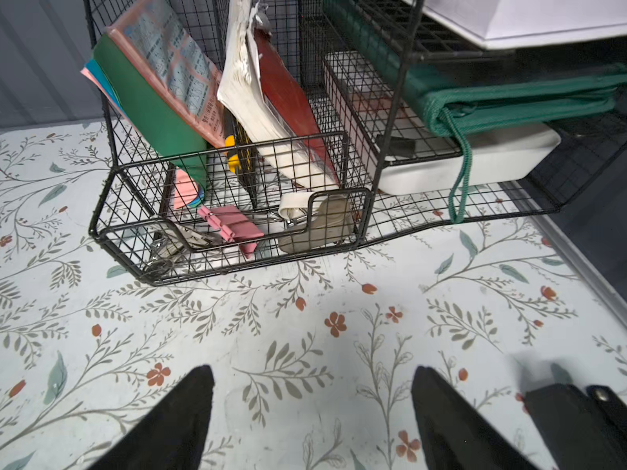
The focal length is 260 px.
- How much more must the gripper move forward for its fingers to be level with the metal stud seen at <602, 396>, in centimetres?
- 3.5 centimetres
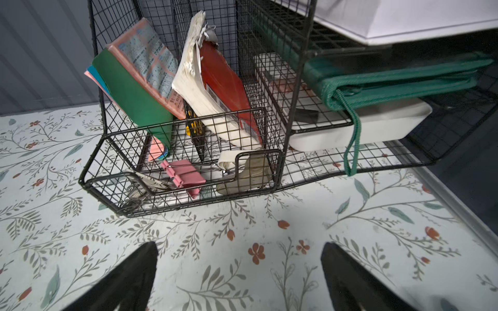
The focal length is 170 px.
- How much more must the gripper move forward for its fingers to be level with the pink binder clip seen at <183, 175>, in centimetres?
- 10.9 centimetres
